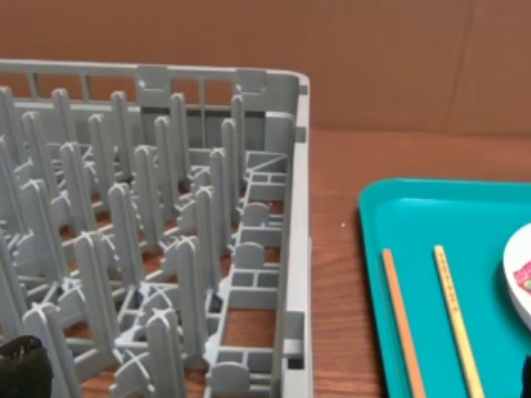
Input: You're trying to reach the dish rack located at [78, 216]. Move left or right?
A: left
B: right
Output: A
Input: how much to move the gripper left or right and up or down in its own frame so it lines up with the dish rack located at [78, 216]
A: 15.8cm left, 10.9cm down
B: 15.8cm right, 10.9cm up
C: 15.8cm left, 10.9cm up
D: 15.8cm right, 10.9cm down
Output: A
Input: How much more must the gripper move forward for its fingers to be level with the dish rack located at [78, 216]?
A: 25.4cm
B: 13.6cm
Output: A
